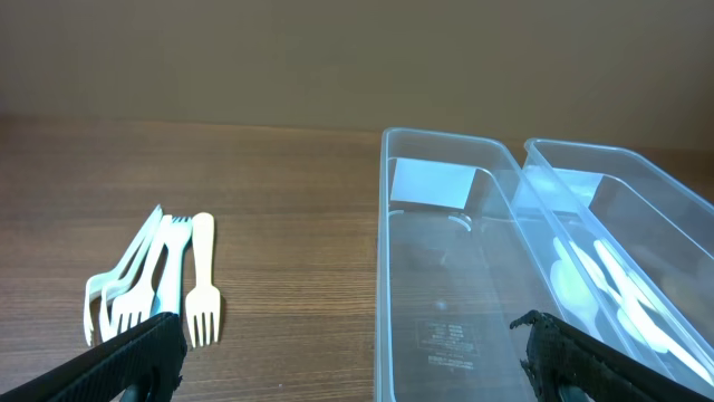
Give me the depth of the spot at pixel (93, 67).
About 52.5cm

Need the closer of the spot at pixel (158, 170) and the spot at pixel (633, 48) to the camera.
The spot at pixel (158, 170)

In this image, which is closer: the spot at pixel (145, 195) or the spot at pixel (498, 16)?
The spot at pixel (145, 195)

